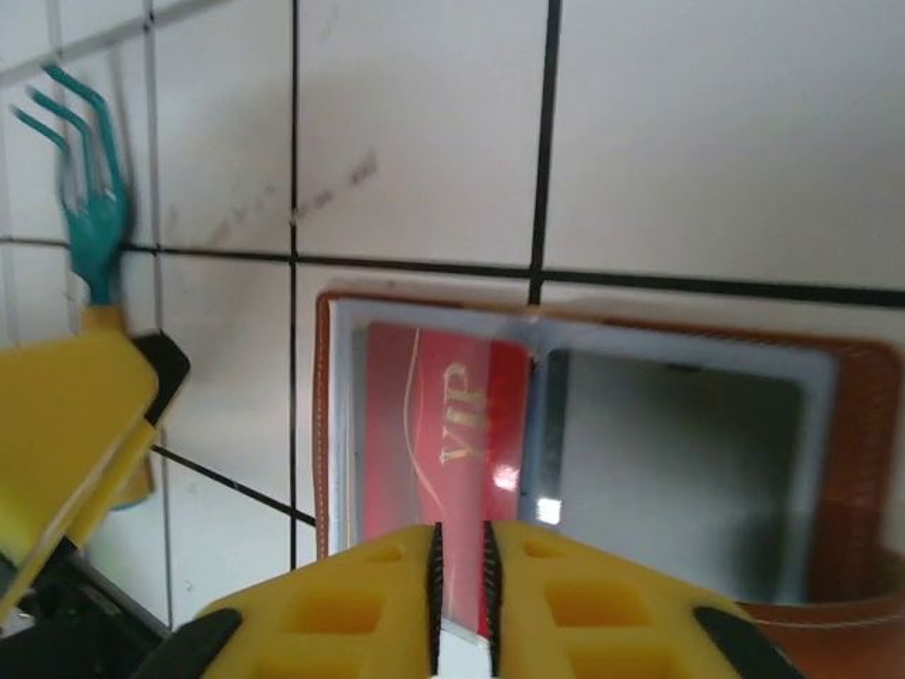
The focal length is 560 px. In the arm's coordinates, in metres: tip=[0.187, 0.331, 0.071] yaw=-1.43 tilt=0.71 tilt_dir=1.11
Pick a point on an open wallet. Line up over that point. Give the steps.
Open wallet: at (849, 440)
Spot straight below the gripper: (592, 467)
Error right in the image ≈ 0.051 m
Error up in the image ≈ 0.012 m
Image right, in the arm's axes = (cos(yaw), sin(yaw)) = (cos(-1.43), sin(-1.43)) = (0.140, -0.990)
Image up, in the arm's axes = (-sin(yaw), cos(yaw)) = (0.990, 0.140)
Move = error right × image right + error up × image up = 0.051 × (0.140, -0.990) + 0.012 × (0.990, 0.140) = (0.019, -0.049) m
Goal = tip + move = (0.187, 0.331) + (0.019, -0.049) = (0.206, 0.282) m
Distance to move = √(0.019² + (-0.049)²) = 0.053 m
Lined up before moving (within 0.02 m)? 0.053 ≥ 0.02, so no
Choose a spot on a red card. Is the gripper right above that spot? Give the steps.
Red card: at (440, 426)
Spot straight below the gripper: (592, 467)
Error right in the image ≈ -0.045 m
Error up in the image ≈ 0.005 m
Image right, in the arm's axes = (cos(yaw), sin(yaw)) = (cos(-1.43), sin(-1.43)) = (0.140, -0.990)
Image up, in the arm's axes = (-sin(yaw), cos(yaw)) = (0.990, 0.140)
Move = error right × image right + error up × image up = -0.045 × (0.140, -0.990) + 0.005 × (0.990, 0.140) = (-0.001, 0.045) m
Goal = tip + move = (0.187, 0.331) + (-0.001, 0.045) = (0.186, 0.376) m
Distance to move = √((-0.001)² + 0.045²) = 0.045 m
Lined up (within 0.02 m)? 0.045 ≥ 0.02, so no
